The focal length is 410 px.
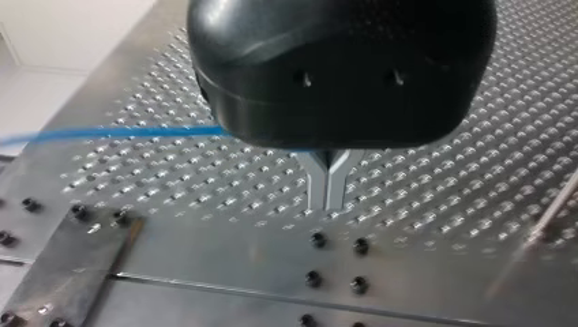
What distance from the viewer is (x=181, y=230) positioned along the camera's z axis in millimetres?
294

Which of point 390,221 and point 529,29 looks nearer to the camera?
point 390,221

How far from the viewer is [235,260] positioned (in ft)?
0.911

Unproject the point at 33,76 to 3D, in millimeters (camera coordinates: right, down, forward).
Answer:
(-1032, -382, 1656)

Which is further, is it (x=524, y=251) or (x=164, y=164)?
(x=164, y=164)

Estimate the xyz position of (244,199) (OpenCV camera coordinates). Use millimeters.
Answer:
(-37, 21, 316)

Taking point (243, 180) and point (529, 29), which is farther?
point (529, 29)

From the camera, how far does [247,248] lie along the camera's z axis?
28.4 cm

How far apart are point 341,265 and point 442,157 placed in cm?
14.3

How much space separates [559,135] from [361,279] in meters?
0.249

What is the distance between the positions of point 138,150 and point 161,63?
0.461 feet

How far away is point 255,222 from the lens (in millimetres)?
300

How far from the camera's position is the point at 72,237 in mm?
283

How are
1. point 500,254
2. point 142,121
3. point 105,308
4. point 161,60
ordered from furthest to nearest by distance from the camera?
point 161,60 → point 142,121 → point 500,254 → point 105,308

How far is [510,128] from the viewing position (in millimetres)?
385

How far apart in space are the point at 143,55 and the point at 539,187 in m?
0.410

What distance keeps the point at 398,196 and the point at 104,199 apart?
225mm

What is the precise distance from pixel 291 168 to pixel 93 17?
1.459 meters

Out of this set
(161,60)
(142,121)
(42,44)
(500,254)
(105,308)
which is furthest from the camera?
(42,44)

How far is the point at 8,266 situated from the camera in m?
0.271

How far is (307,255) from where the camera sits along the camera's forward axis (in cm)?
28.2

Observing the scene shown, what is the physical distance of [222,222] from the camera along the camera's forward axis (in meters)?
0.300

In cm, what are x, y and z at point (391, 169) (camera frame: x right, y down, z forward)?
(8.2, -0.3, 34.3)
